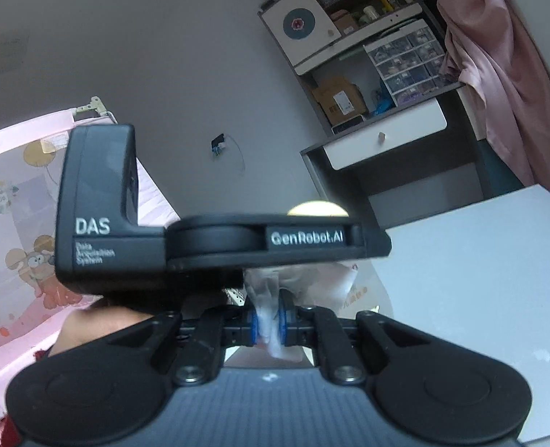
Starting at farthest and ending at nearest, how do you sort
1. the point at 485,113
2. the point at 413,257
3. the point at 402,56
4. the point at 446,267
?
the point at 402,56 → the point at 485,113 → the point at 413,257 → the point at 446,267

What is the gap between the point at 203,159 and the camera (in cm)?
295.0

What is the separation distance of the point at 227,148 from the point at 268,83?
81.7 cm

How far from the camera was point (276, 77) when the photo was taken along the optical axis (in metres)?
2.257

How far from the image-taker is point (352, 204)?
219.1 centimetres

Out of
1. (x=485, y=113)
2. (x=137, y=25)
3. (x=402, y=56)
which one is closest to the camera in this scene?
(x=485, y=113)

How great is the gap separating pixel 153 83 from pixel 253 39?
138.3 cm

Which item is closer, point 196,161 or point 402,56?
point 402,56

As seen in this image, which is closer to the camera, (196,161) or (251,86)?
(251,86)

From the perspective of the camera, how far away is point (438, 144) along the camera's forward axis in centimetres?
185.0

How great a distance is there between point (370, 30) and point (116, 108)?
3.245m

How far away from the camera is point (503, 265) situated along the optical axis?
222 mm

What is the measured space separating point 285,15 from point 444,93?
161.0 centimetres

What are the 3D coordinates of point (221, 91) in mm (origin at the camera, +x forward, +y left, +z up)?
(2517, 546, 1352)

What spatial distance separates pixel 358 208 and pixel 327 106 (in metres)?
0.938

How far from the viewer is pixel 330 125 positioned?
7.459 ft

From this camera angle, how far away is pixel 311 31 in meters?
1.866

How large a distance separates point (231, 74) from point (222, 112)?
0.410m

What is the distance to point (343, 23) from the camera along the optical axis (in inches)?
66.41

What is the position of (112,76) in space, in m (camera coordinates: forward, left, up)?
(2.684, 2.087, 1.932)

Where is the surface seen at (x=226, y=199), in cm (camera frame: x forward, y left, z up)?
(305.7, 55.2, 27.8)

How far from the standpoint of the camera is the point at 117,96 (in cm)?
293.5

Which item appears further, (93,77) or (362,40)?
(93,77)
